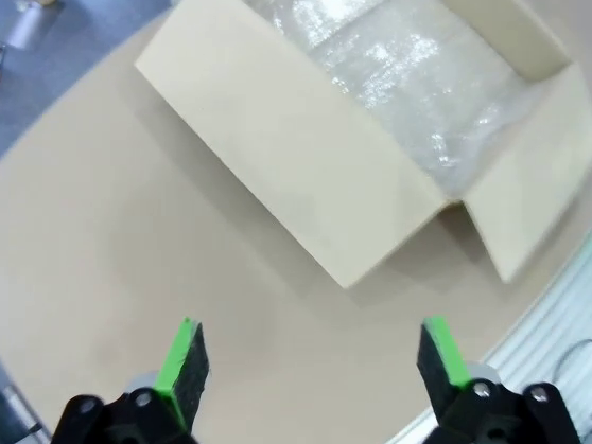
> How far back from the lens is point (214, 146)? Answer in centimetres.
37.5 cm.
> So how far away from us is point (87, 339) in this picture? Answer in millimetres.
394 mm.
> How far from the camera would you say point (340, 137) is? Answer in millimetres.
335 mm.
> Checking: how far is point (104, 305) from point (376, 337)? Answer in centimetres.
31.0 cm.
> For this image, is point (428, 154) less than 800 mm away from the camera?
Yes.
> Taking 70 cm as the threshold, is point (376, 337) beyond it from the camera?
No.
